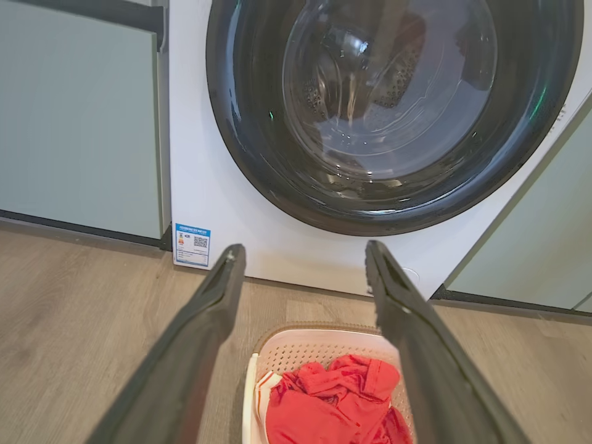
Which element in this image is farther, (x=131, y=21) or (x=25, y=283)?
(x=25, y=283)

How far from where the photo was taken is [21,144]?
50.2 cm

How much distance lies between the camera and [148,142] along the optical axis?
49.1 cm

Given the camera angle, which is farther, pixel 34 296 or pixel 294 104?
pixel 34 296

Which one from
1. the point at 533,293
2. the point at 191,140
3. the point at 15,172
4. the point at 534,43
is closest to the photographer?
the point at 534,43

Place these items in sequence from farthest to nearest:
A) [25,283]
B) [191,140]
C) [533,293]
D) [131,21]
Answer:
[533,293]
[25,283]
[191,140]
[131,21]

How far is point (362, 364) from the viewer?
1.710 ft

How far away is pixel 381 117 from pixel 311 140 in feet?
0.378

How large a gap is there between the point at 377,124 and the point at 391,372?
41.0 cm

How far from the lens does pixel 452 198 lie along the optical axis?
48.3 centimetres

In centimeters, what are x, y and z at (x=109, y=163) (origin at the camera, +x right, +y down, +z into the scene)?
(-31.5, -10.0, 52.0)

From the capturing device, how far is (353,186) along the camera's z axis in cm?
50.5

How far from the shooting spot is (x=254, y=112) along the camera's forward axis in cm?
43.8

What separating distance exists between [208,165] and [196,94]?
11.6 cm

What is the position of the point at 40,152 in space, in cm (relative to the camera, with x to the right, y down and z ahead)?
(-42.8, -11.6, 51.1)

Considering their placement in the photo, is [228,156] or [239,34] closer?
[239,34]

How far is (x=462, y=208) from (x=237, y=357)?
0.481 m

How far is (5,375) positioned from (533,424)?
0.967 m

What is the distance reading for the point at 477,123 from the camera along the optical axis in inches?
16.67

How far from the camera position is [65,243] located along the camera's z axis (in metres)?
0.686

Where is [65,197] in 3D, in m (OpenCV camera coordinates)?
(-0.431, -0.046, 0.576)

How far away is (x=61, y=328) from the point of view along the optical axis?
550 mm

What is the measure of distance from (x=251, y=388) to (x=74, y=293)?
44.1 centimetres
